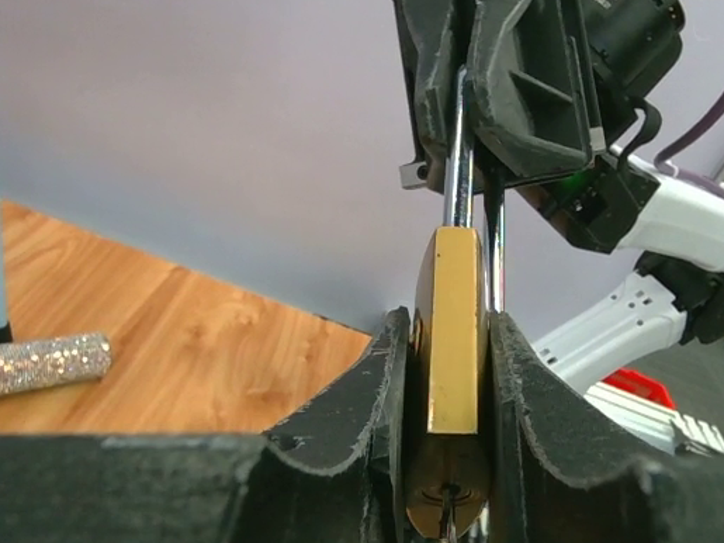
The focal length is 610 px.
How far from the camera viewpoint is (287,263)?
812mm

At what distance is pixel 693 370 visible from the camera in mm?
3126

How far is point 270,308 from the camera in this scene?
2.447 feet

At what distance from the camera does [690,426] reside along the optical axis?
880mm

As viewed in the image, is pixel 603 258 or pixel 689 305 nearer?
pixel 689 305

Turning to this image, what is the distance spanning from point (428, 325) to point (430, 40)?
0.115 m

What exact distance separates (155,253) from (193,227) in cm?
6.4

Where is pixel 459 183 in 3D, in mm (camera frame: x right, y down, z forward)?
(25, -23, 155)

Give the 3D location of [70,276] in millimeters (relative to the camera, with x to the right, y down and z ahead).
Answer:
(-289, 4, 663)

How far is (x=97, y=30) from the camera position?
2.235ft

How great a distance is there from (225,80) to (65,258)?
0.251 m

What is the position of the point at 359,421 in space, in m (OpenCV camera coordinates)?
(0.000, 0.020, 0.085)

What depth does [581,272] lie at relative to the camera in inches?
30.69

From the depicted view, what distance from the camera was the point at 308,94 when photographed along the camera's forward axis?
2.281 ft

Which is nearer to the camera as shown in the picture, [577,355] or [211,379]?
[577,355]

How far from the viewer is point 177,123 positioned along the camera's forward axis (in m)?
0.725

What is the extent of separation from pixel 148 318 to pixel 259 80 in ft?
0.918

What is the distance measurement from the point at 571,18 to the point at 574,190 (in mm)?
143

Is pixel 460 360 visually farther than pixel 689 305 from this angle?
No

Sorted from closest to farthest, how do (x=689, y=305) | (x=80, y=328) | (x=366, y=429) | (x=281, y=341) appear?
(x=366, y=429) < (x=689, y=305) < (x=80, y=328) < (x=281, y=341)

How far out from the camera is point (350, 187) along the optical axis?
2.460 ft

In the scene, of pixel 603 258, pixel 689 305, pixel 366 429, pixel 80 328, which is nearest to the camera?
pixel 366 429

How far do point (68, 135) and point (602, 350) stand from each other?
0.631m
